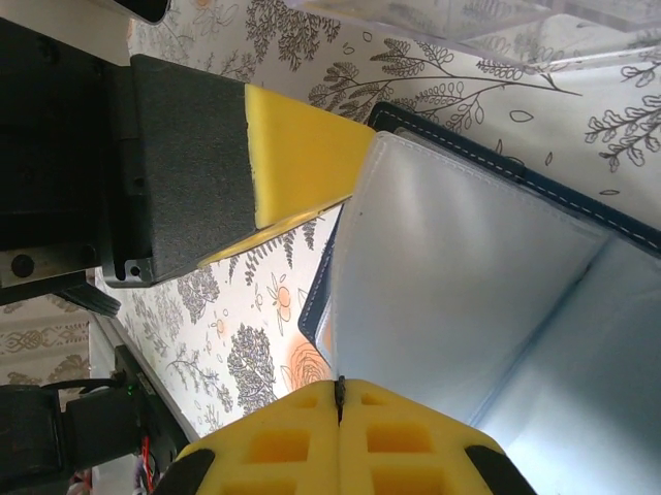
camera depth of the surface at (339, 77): 16.3 centimeters
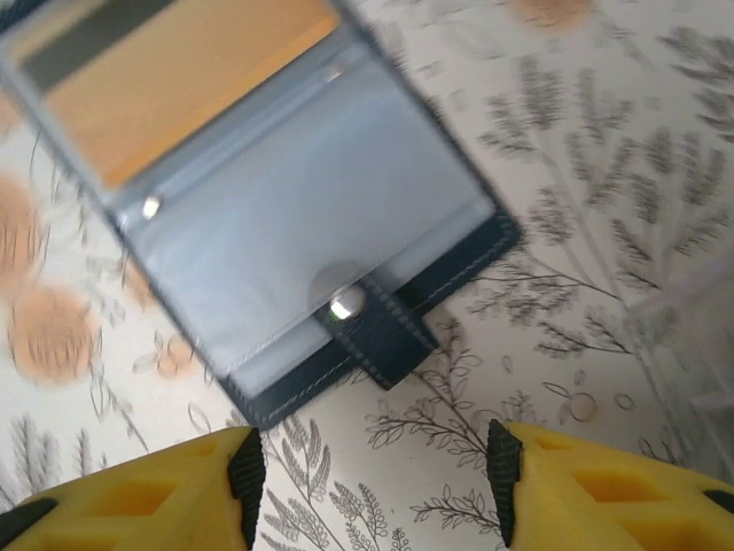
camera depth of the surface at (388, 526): 14.2 centimeters
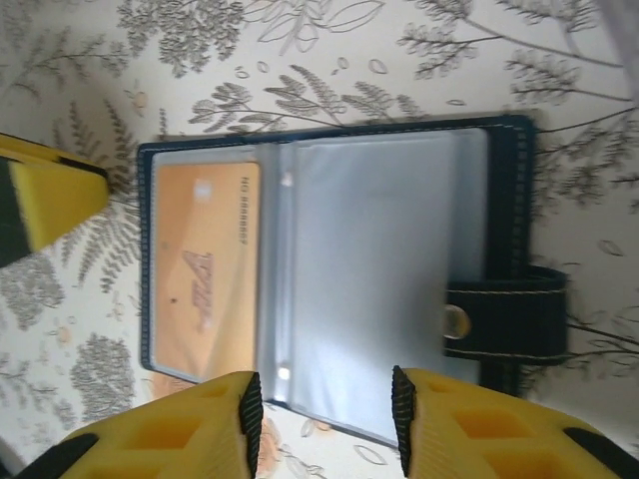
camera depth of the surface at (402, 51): 12.5 centimeters
